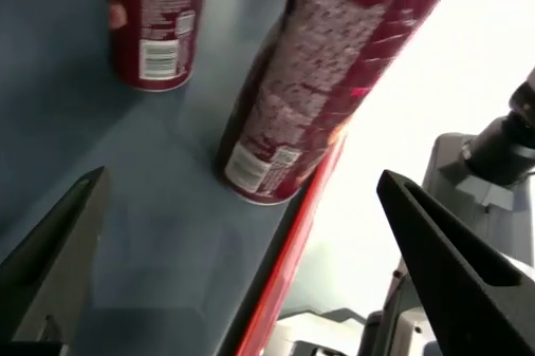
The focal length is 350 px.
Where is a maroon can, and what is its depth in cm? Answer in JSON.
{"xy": [151, 24], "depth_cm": 21.7}
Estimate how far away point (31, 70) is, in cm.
25.2
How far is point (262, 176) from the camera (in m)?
0.208
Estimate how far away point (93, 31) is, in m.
0.283
